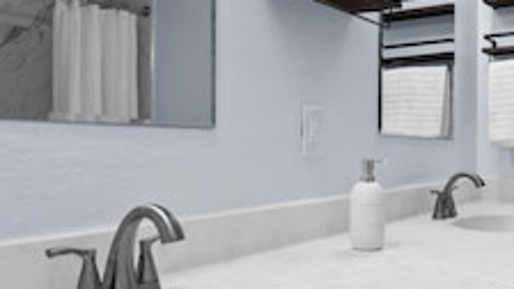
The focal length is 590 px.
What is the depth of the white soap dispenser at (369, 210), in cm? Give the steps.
Edge pixels: (367, 158), (367, 251)
Actual size ≈ 20.8 cm
Size in pixels = 251 − 158 = 93 px
Distance = focal length × actual size ÷ size in pixels = 590 × 20.8 ÷ 93 = 132.0 cm
